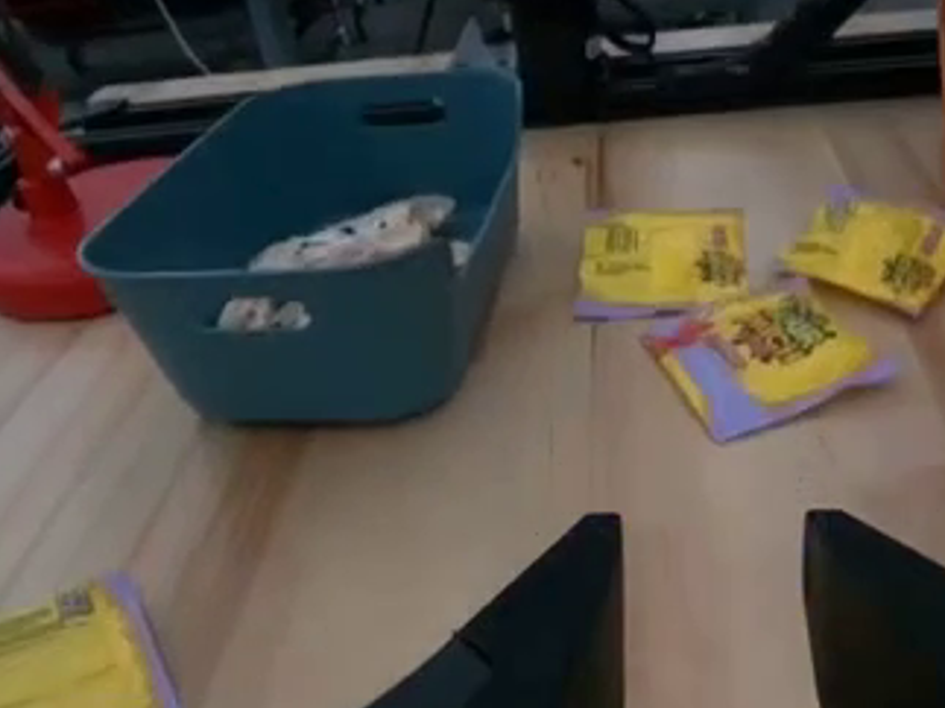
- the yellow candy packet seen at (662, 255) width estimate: 77 millimetres
